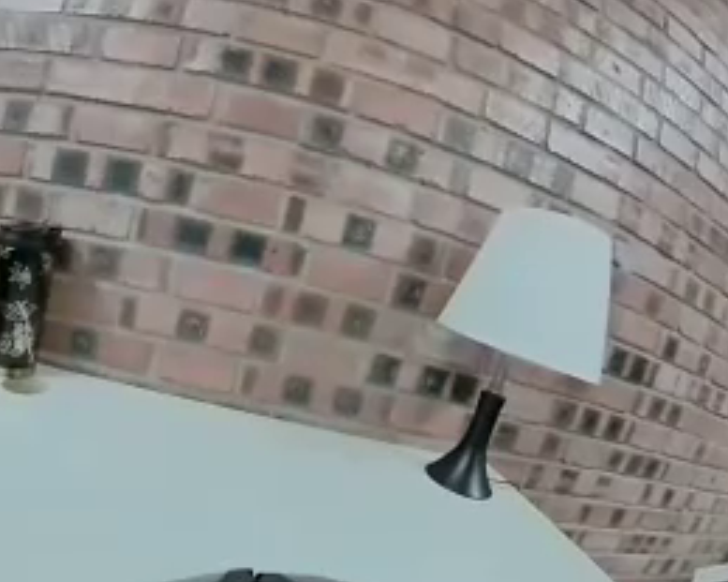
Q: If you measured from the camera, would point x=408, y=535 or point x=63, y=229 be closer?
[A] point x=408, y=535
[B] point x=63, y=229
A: [A]
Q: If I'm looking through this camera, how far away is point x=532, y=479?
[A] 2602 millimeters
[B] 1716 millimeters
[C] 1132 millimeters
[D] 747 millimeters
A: [D]
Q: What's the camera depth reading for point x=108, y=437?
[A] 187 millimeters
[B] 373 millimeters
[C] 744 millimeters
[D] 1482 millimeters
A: [B]
